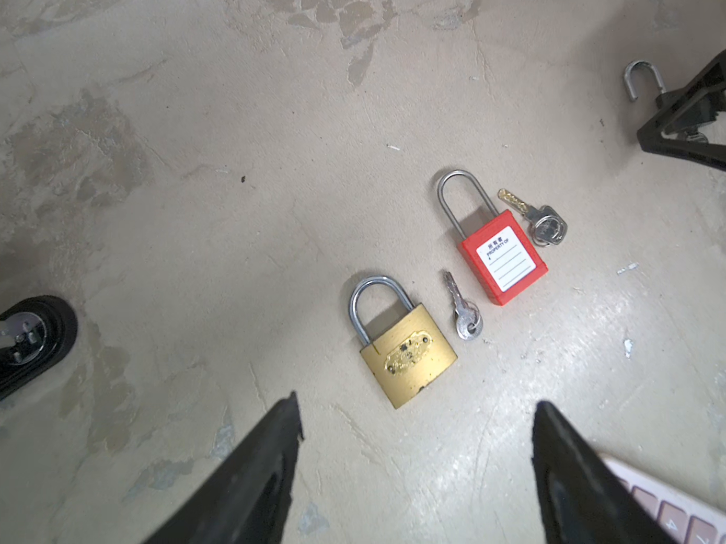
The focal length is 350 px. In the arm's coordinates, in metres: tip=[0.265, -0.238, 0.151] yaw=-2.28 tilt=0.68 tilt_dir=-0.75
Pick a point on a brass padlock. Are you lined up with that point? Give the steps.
Brass padlock: at (410, 355)
Where the gripper would land if lowered vertically: (406, 356)
Gap right in the image ≈ 0.002 m
Gap up in the image ≈ 0.001 m
Image right, in the arm's axes = (cos(yaw), sin(yaw)) = (cos(-2.28), sin(-2.28)) = (-0.651, -0.759)
Image up, in the arm's axes = (-sin(yaw), cos(yaw)) = (0.759, -0.651)
Move = gap right * image right + gap up * image up = 0.002 * (-0.651, -0.759) + 0.001 * (0.759, -0.651) = (-0.001, -0.002) m
Target = tip + move = (0.265, -0.238) + (-0.001, -0.002) = (0.264, -0.240) m
Distance to move = sqrt((-0.001)^2 + (-0.002)^2) = 0.002 m
Lined up (within 0.02 m)? 0.002 < 0.02, so yes
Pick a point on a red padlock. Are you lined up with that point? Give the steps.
Red padlock: at (500, 253)
Where the gripper would land if lowered vertically: (406, 356)
Gap right in the image ≈ 0.059 m
Gap up in the image ≈ 0.059 m
Image right, in the arm's axes = (cos(yaw), sin(yaw)) = (cos(-2.28), sin(-2.28)) = (-0.651, -0.759)
Image up, in the arm's axes = (-sin(yaw), cos(yaw)) = (0.759, -0.651)
Move = gap right * image right + gap up * image up = 0.059 * (-0.651, -0.759) + 0.059 * (0.759, -0.651) = (0.006, -0.083) m
Target = tip + move = (0.265, -0.238) + (0.006, -0.083) = (0.271, -0.321) m
Distance to move = sqrt(0.006^2 + (-0.083)^2) = 0.083 m
Lined up (within 0.02 m)? 0.083 >= 0.02, so no
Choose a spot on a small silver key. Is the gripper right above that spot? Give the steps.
Small silver key: at (469, 316)
Where the gripper would land if lowered vertically: (406, 356)
Gap right in the image ≈ 0.041 m
Gap up in the image ≈ 0.022 m
Image right, in the arm's axes = (cos(yaw), sin(yaw)) = (cos(-2.28), sin(-2.28)) = (-0.651, -0.759)
Image up, in the arm's axes = (-sin(yaw), cos(yaw)) = (0.759, -0.651)
Move = gap right * image right + gap up * image up = 0.041 * (-0.651, -0.759) + 0.022 * (0.759, -0.651) = (-0.010, -0.045) m
Target = tip + move = (0.265, -0.238) + (-0.010, -0.045) = (0.255, -0.283) m
Distance to move = sqrt((-0.010)^2 + (-0.045)^2) = 0.046 m
Lined up (within 0.02 m)? 0.046 >= 0.02, so no
